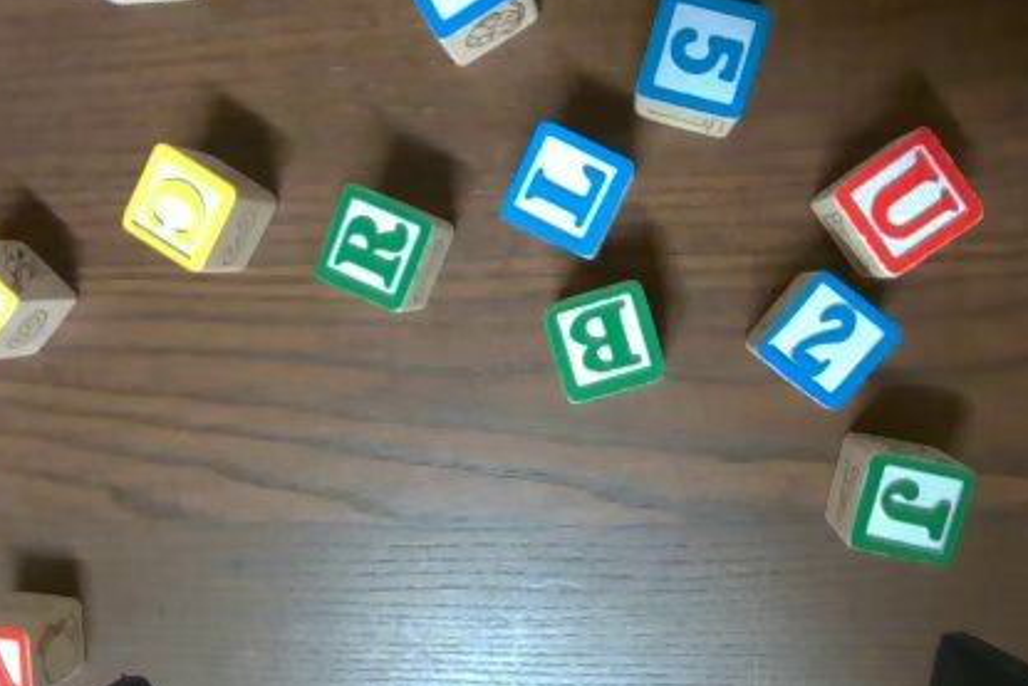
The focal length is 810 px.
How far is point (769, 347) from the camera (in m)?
0.231
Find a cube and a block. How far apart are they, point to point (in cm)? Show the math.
Cube: at (900, 209), depth ≈ 22.0 cm
Block: at (821, 338), depth ≈ 22.9 cm
Difference across the image ≈ 3.9 cm
Depth difference = 22.9 - 22.0 = 0.9 cm
Total distance = sqrt(difference across the image^2 + depth difference^2) = sqrt(3.9^2 + 0.9^2) = 4.0 cm
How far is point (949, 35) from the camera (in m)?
0.237
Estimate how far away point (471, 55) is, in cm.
25.1
